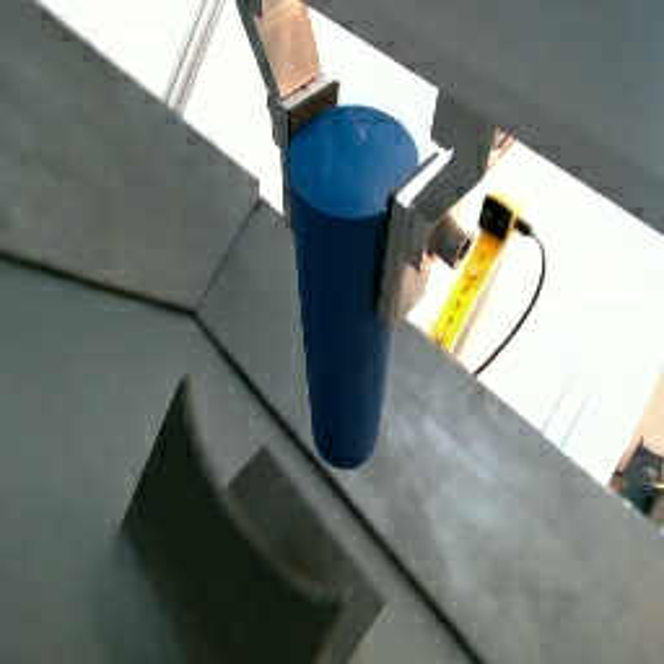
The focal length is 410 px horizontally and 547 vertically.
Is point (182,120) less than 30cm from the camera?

No.

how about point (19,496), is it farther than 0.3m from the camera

No.

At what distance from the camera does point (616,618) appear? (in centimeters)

Around 34.8cm.

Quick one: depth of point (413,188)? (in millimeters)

Around 106mm.

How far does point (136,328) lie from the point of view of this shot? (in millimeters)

Around 422mm.

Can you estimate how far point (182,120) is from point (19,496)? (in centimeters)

Around 45.3cm.

